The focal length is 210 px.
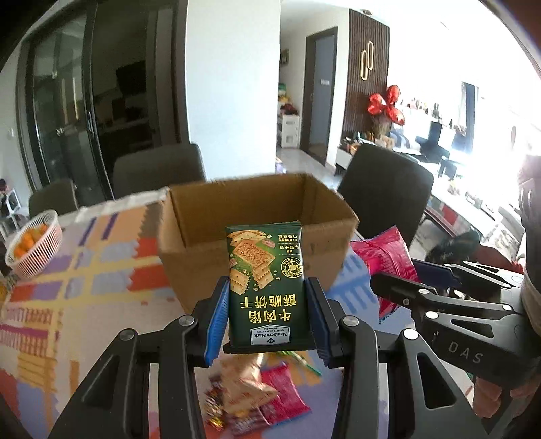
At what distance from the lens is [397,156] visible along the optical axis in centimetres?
64.2

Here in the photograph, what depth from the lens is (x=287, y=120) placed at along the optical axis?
3237mm

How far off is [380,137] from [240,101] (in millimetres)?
2030

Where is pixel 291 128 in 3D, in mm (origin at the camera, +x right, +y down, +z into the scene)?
(415, -1785, 3343)

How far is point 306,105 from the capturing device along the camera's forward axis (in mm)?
3066

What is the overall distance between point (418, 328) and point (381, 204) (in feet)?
2.37

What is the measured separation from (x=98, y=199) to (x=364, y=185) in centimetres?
191.6

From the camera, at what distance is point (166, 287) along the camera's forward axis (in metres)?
0.33

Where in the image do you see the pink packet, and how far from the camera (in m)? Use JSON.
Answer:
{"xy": [385, 253], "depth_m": 0.146}

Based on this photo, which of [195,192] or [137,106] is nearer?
[195,192]

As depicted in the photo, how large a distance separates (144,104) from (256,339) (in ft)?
12.22

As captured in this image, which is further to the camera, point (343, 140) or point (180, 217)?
point (343, 140)

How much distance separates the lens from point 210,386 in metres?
0.20

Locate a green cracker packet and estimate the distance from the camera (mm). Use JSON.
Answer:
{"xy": [265, 270], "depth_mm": 122}

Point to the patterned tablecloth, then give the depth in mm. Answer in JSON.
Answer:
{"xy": [101, 280], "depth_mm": 315}

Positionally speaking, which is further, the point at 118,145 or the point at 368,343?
the point at 118,145

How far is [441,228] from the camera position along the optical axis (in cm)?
147.4

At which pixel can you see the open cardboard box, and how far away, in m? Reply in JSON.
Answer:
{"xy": [209, 250], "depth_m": 0.195}

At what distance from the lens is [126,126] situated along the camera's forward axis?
239.5 cm

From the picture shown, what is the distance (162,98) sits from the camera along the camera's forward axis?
1.12 meters

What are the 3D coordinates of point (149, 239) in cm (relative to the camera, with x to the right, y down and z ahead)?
(-27.4, 2.2, 42.4)
